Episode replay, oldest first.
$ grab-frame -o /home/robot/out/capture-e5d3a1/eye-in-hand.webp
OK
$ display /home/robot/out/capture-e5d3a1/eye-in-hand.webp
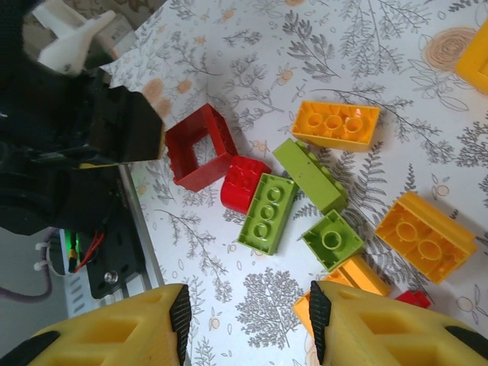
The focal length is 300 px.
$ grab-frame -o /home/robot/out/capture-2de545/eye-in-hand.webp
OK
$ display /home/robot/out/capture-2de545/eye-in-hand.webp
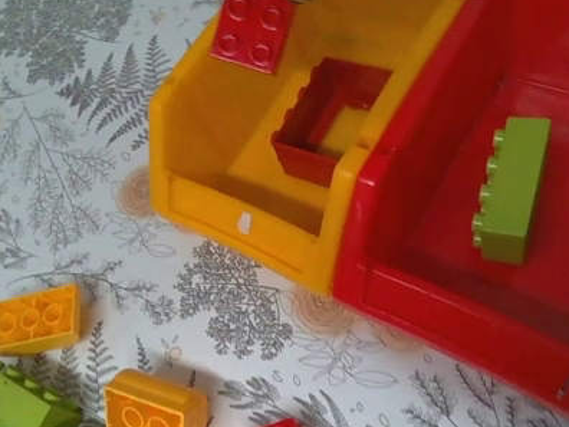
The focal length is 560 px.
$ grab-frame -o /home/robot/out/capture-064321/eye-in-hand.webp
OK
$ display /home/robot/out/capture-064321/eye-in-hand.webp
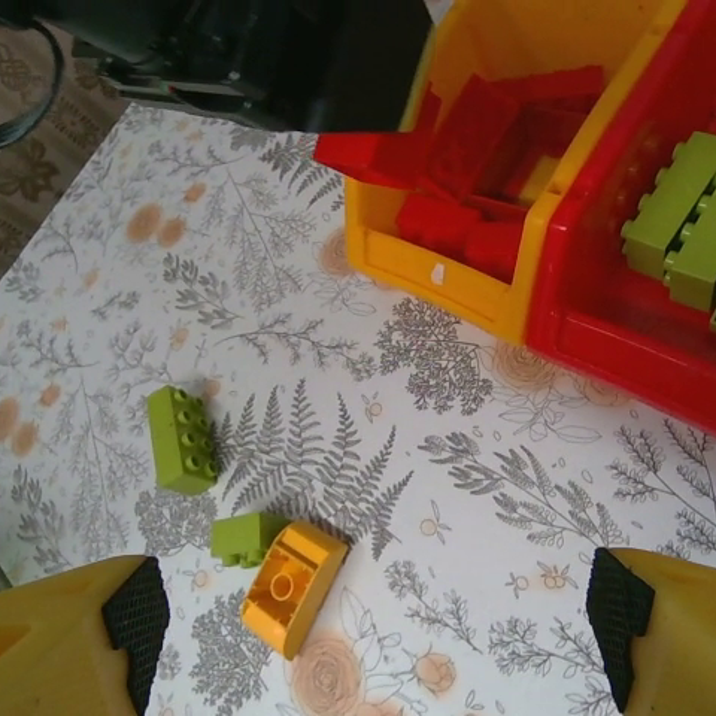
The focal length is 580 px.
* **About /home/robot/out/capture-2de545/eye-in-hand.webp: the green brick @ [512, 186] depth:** 258 millimetres
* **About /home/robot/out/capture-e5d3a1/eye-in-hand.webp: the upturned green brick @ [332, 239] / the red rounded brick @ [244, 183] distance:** 88 millimetres
